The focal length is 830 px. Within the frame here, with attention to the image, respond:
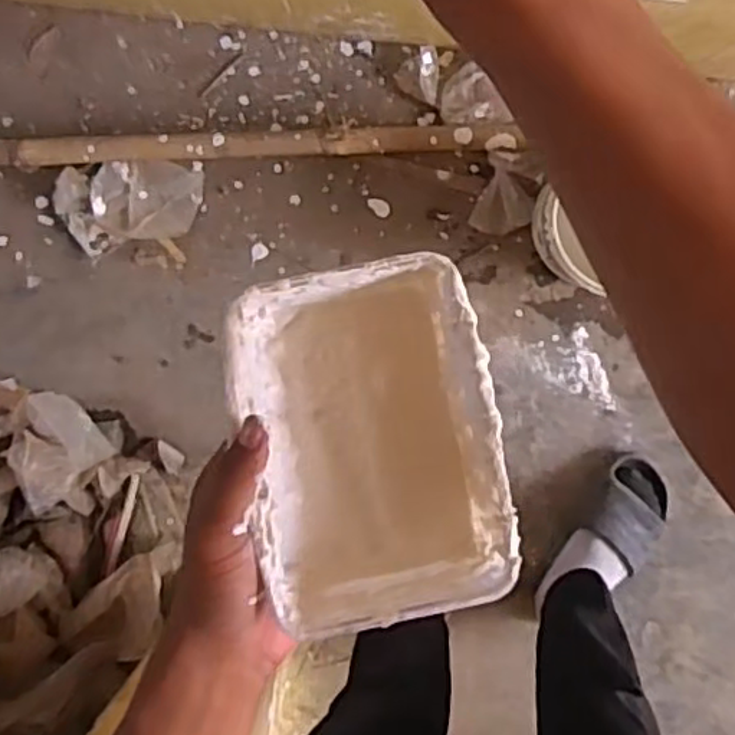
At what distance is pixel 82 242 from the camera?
1.14 m

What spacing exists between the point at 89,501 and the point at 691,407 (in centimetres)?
102.6

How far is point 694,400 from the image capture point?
10.84 inches

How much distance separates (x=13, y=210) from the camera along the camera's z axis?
44.88 inches

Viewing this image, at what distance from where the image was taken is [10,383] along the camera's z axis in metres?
1.18

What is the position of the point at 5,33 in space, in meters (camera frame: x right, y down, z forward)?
(-0.501, -0.462, 1.120)

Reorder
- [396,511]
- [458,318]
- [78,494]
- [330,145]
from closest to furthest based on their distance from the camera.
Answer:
[458,318]
[396,511]
[330,145]
[78,494]

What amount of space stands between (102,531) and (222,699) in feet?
2.68

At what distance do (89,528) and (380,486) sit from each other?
32.35 inches

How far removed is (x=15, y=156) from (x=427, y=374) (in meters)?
0.85

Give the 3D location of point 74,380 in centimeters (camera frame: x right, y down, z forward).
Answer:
(-40.4, 1.4, 117.4)

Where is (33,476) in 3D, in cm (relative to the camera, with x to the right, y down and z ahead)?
(-42.9, 13.6, 111.6)

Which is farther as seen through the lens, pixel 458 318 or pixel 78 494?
pixel 78 494

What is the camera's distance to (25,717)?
1069 mm

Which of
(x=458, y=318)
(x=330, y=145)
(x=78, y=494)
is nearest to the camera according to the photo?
(x=458, y=318)

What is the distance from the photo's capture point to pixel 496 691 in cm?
119.9

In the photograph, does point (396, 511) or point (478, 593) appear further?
point (396, 511)

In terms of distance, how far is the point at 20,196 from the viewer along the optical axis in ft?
3.73

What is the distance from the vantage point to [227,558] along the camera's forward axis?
408 millimetres

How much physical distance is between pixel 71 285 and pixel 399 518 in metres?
0.84

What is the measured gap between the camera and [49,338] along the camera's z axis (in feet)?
3.85

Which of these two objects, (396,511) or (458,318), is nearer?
(458,318)

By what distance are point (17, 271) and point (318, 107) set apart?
0.47m
